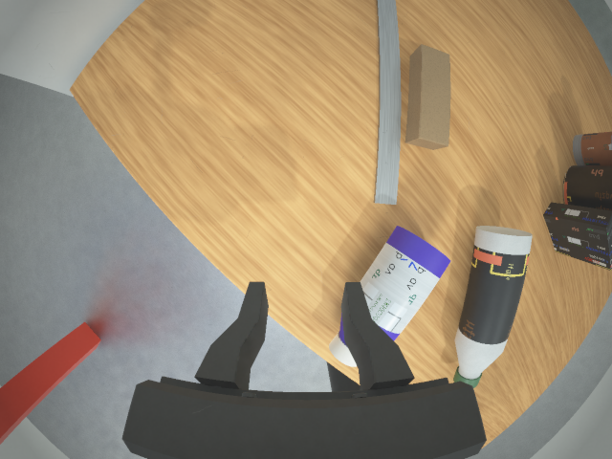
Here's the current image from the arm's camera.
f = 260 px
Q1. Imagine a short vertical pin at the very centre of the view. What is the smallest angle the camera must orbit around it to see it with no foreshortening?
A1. 80°.

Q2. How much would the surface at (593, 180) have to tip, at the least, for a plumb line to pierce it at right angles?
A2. 90°.

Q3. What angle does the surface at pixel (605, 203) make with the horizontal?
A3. 90°.

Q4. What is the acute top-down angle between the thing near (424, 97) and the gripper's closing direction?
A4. 83°.

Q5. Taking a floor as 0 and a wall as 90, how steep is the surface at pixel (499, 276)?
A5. 42°.

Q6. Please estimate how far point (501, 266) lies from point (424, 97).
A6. 143 millimeters.

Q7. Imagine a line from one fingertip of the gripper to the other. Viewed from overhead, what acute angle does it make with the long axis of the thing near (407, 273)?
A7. 59°.

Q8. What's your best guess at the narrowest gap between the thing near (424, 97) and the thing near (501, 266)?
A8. 74 millimeters.

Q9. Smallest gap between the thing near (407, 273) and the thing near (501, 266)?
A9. 36 millimeters.

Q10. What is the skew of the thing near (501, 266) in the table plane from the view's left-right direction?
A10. 89°.

